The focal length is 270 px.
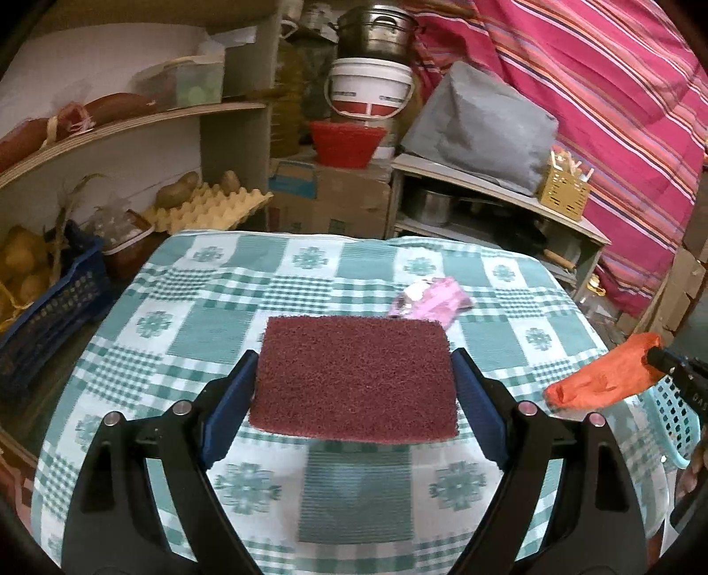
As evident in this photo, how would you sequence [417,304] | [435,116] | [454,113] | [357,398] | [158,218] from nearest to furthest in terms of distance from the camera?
[357,398] → [417,304] → [158,218] → [454,113] → [435,116]

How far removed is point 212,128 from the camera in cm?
65.8

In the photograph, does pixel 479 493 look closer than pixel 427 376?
No

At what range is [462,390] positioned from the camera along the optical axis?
3.66 inches

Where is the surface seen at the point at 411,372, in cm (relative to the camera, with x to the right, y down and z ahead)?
(2.4, 3.7, 10.6)

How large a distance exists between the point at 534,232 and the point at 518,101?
0.455 meters

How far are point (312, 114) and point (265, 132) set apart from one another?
36.6cm

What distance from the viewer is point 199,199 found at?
646 mm

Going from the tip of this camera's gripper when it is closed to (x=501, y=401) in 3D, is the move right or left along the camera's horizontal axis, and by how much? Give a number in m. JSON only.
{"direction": "right", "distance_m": 0.047}

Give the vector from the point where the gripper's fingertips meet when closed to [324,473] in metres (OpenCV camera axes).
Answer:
(-0.022, 0.106, 0.033)

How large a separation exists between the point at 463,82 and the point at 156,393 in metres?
1.004

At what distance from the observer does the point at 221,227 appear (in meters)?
0.544

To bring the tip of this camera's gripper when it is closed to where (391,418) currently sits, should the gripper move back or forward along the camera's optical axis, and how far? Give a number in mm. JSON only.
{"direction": "back", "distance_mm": 37}

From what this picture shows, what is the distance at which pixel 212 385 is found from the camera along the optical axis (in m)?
0.080

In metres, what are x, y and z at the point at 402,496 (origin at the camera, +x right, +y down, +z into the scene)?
(0.035, 0.157, 0.152)

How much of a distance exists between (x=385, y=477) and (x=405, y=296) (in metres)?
0.200

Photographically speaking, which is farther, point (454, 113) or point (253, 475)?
point (454, 113)

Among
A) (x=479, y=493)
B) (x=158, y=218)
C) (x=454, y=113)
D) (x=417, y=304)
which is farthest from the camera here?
(x=454, y=113)

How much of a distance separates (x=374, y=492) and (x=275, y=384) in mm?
132

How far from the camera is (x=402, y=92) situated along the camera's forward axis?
0.783 meters

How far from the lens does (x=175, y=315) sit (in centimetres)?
26.7

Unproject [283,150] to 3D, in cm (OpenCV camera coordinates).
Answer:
(-22.7, -42.3, 78.9)

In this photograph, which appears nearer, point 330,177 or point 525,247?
point 330,177

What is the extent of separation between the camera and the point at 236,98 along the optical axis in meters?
0.569

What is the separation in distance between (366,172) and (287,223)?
0.276 metres

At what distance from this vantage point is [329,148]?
0.697 m

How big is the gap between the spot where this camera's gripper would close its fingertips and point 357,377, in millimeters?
27
